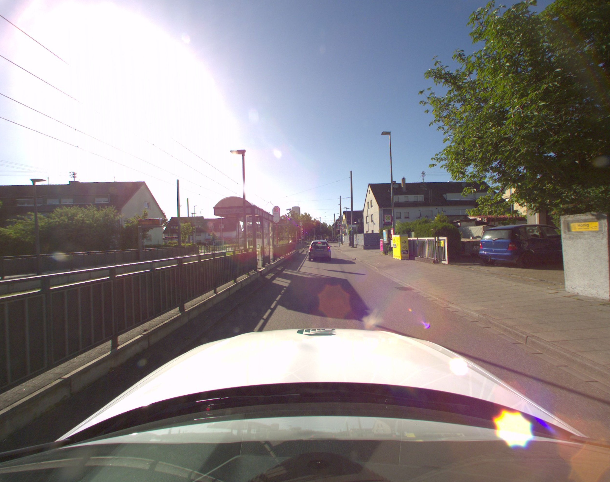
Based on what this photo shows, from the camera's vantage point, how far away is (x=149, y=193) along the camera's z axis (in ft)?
137

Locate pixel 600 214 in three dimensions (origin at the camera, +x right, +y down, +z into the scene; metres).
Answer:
(5.72, -0.50, 4.34)

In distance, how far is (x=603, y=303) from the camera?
4.16 m

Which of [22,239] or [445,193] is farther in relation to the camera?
[445,193]

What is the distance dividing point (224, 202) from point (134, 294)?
7.02 meters

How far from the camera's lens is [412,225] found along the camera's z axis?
53.0 ft

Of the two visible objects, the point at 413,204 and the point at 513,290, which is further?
the point at 413,204

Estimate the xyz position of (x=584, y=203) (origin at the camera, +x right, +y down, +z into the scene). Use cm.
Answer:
(562, -74, 451)

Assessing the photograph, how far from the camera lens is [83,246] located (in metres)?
24.5

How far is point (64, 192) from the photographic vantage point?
123 feet

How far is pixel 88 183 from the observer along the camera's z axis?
39.5 metres

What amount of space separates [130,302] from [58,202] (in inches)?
1851

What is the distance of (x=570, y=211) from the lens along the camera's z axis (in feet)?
16.8

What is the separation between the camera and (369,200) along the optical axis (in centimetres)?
4527

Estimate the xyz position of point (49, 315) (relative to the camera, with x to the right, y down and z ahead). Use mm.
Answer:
(-2374, 680, 2288)

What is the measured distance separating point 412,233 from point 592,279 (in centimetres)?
1016

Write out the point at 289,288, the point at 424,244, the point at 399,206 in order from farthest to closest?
the point at 399,206
the point at 424,244
the point at 289,288

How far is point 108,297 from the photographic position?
296 cm

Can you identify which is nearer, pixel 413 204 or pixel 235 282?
pixel 235 282

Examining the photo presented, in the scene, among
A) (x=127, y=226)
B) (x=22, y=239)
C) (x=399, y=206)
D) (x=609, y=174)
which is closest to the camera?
(x=609, y=174)

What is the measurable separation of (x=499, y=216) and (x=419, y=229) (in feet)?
31.6

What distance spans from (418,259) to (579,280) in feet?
26.3

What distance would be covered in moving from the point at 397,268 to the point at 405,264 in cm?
89
